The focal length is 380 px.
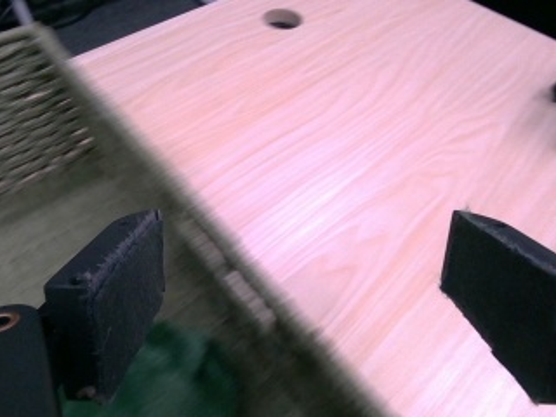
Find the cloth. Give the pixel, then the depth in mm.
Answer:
(171, 372), 215 mm

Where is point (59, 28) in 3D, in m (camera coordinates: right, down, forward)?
(-0.914, -0.755, 1.553)

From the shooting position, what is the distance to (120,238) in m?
0.08

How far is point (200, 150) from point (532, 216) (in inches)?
11.66

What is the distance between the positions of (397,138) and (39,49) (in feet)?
0.99

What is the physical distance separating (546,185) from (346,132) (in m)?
0.19

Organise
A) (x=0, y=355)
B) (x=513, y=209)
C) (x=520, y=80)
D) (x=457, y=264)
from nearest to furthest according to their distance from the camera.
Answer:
(x=0, y=355), (x=457, y=264), (x=513, y=209), (x=520, y=80)

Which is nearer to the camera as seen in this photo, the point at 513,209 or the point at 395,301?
the point at 395,301

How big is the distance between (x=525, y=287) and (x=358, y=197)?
0.25m

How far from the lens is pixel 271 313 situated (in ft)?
0.48

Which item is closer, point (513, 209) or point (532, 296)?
point (532, 296)

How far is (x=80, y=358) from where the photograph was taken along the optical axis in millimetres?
64

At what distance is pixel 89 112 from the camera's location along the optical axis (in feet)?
0.78

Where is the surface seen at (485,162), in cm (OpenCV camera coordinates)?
(19.7, -4.4, 36.0)

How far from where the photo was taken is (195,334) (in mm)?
229

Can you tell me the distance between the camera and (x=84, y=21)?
1.59 m

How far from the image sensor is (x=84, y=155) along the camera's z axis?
0.32 meters

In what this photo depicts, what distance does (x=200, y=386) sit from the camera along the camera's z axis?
216mm
